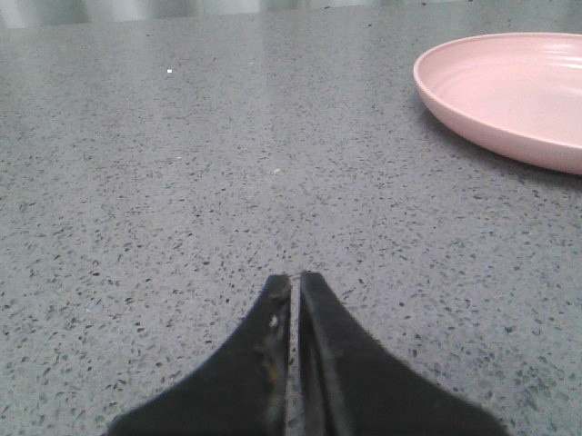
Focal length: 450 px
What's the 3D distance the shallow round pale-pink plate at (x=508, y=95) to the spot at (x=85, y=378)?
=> 31.7 cm
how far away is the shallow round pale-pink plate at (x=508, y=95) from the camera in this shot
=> 32.8 cm
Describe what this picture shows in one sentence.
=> A pale pink plate sits at the right side of a grey speckled surface, with the dark, blurry tip of a gripper at the bottom of the view.
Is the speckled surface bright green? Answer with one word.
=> Grey
